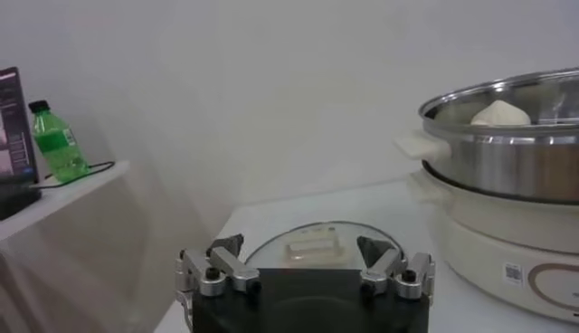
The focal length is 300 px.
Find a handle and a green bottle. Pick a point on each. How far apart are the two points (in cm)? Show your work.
Handle: pixel (419, 145), depth ≈ 35.9 cm
Green bottle: pixel (55, 140), depth ≈ 58.5 cm
Gap in the image plane ≈ 62.3 cm
Depth gap = 58.5 − 35.9 = 22.6 cm
Straight-line distance = √(gap in the image plane² + depth gap²) = √(62.3² + 22.6²) = 66.3 cm
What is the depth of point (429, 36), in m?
0.600
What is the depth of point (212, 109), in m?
0.732
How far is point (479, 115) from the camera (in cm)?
44.4
